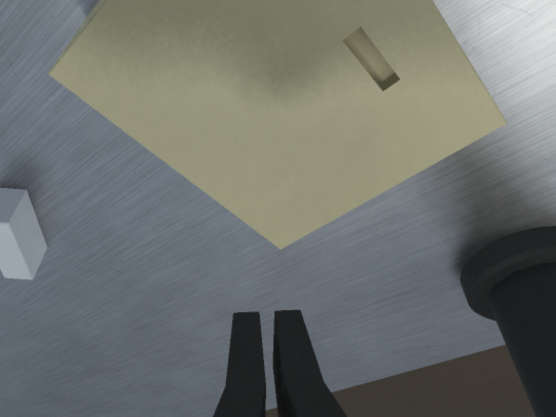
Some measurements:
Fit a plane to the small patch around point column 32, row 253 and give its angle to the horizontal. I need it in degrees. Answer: 90 deg.
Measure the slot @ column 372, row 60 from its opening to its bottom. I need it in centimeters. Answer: 0.6 cm.
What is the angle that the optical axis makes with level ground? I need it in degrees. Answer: 46 deg.
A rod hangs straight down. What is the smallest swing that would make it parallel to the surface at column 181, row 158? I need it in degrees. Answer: 90 deg.
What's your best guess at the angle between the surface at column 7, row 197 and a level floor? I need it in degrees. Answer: 90 deg.
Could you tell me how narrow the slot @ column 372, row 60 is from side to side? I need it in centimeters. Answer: 0.7 cm.
